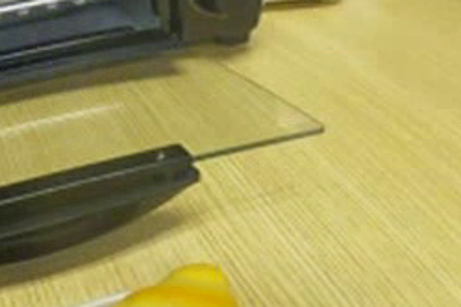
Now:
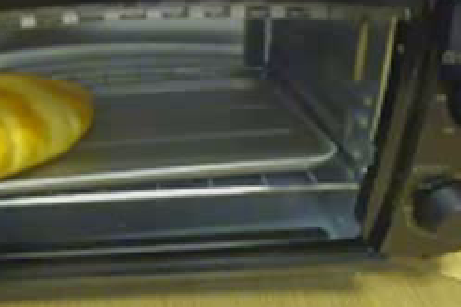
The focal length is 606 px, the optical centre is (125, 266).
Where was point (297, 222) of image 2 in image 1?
[106, 24]
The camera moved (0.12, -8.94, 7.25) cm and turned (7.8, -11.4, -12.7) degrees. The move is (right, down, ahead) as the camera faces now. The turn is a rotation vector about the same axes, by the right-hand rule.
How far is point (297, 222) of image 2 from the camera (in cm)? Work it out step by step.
Same point in image 1: (106, 24)
Lens distortion: too large to triangulate
Depth ≈ 30.9 cm
